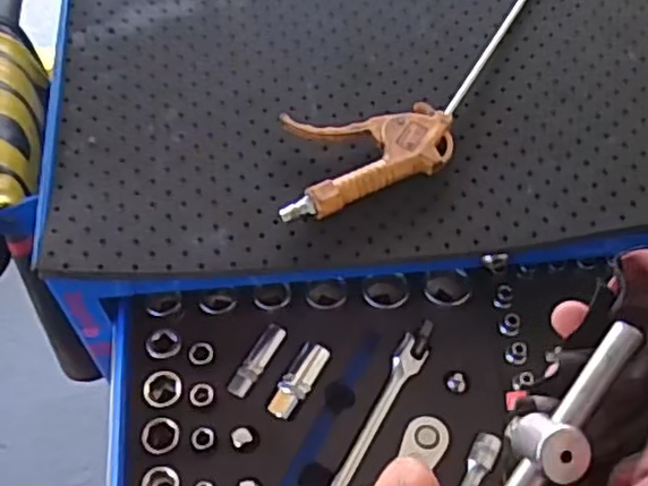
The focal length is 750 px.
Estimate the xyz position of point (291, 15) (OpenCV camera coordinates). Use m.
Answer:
(-0.029, -0.210, 0.699)

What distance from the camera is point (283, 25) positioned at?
690 mm

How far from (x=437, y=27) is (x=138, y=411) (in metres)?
0.428

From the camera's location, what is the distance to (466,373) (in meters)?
0.586

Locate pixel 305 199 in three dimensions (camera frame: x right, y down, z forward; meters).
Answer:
(-0.014, -0.032, 0.557)

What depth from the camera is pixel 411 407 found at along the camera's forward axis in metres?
0.573

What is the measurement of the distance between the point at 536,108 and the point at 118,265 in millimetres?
362

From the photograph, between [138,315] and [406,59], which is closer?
[138,315]

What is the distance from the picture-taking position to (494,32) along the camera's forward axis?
0.682 m

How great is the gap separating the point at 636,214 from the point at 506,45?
208mm

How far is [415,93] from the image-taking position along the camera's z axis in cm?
64.5

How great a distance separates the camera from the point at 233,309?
61.3 cm

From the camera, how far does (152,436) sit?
1.795 ft

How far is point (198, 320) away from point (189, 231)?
0.272 ft

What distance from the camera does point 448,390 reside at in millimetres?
580

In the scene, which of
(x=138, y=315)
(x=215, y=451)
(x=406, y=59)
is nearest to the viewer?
(x=215, y=451)

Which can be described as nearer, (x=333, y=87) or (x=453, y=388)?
(x=453, y=388)

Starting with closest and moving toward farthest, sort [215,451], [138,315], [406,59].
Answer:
[215,451] → [138,315] → [406,59]

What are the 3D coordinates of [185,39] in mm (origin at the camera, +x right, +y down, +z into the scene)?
(-123, -182, 681)

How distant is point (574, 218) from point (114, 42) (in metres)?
0.421

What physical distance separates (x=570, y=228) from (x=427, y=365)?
0.155 meters

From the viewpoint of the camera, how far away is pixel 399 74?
2.163 feet
